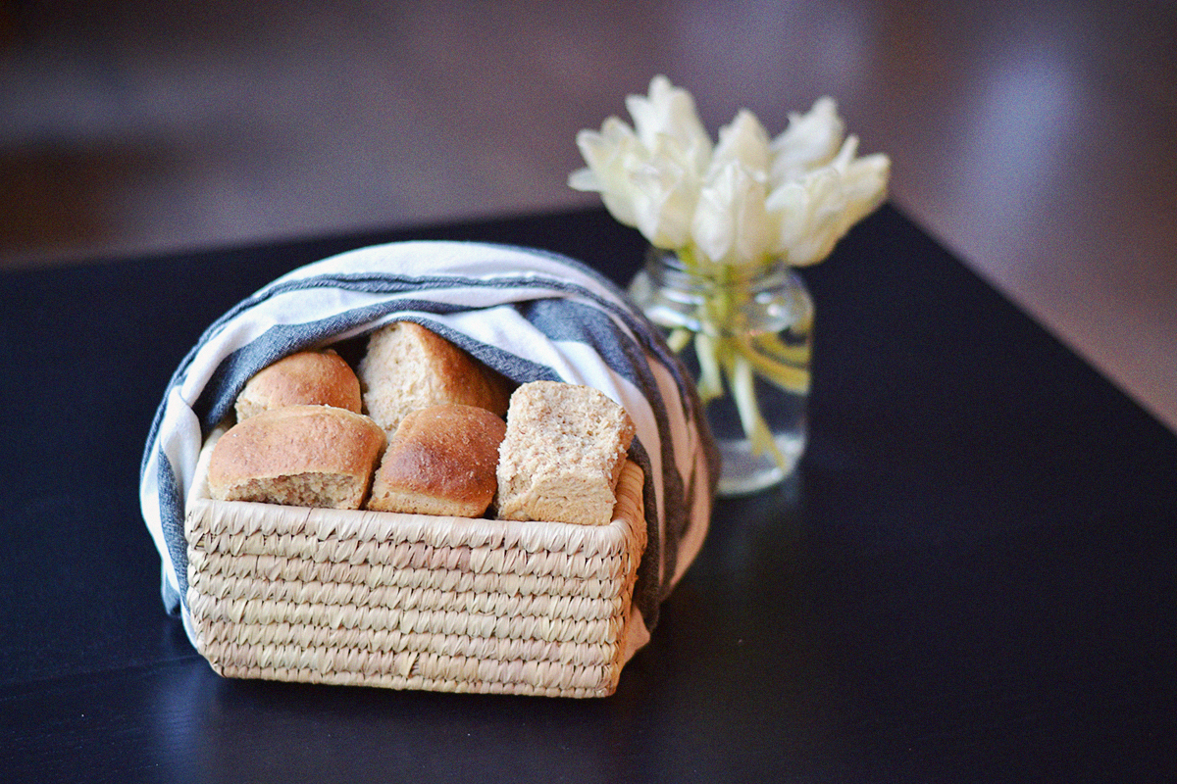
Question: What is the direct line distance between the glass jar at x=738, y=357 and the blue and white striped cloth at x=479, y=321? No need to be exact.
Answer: Just about 7 in.

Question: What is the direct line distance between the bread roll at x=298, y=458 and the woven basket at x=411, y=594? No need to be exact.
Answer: Just about 3 in.

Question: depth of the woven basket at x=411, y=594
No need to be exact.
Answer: That's 31 in.

